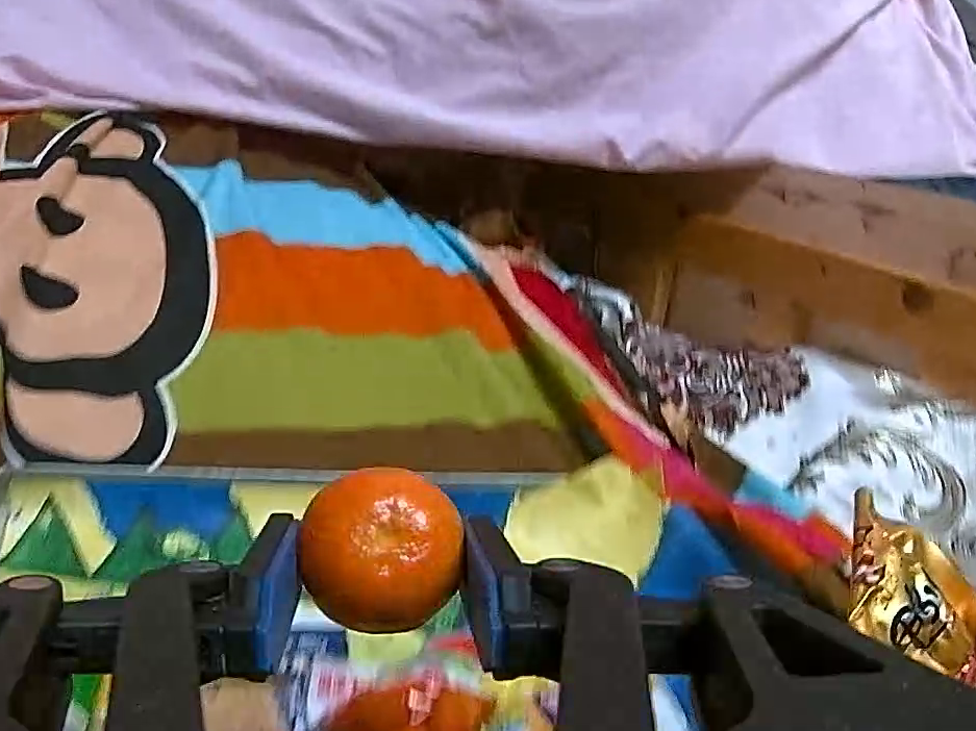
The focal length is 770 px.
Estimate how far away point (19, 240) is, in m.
0.482
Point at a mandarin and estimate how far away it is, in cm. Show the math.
Position in the image: (380, 548)
Edges: (381, 468), (381, 633)
Size in the image = 633 - 468 = 165 px
Actual size: about 3.2 cm
Distance = focal length * actual size / size in the image = 770 * 3.2 / 165 = 14.9 cm
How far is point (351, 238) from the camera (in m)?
0.598
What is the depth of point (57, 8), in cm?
63.9
